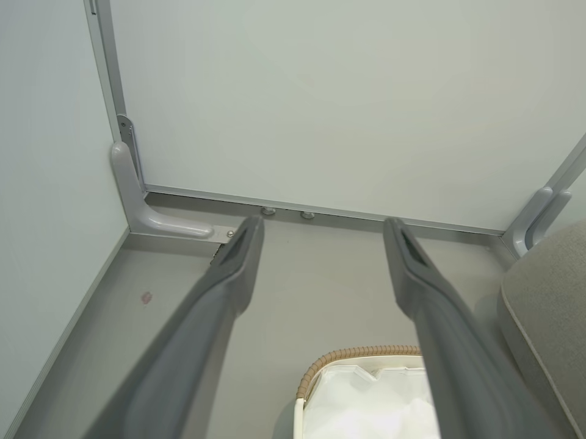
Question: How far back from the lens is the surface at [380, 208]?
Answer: 73.4 centimeters

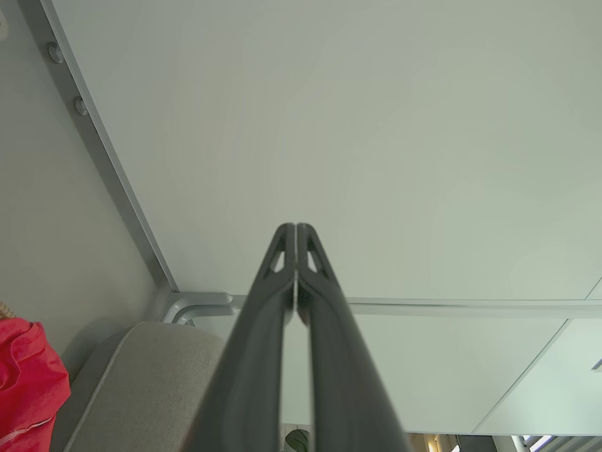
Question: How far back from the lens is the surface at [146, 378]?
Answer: 53.8 centimeters

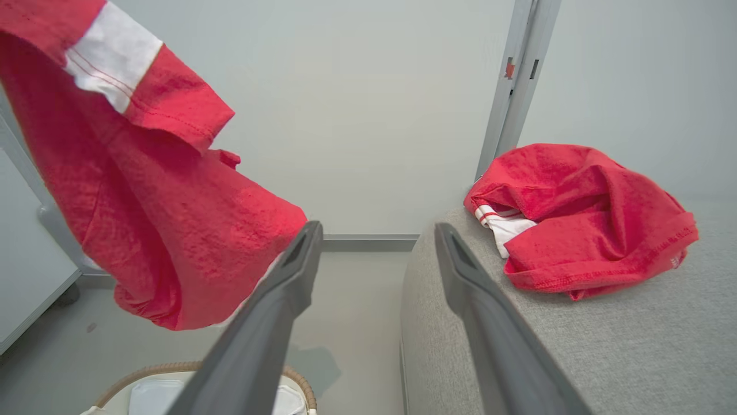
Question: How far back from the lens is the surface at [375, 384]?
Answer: 51.5 centimeters

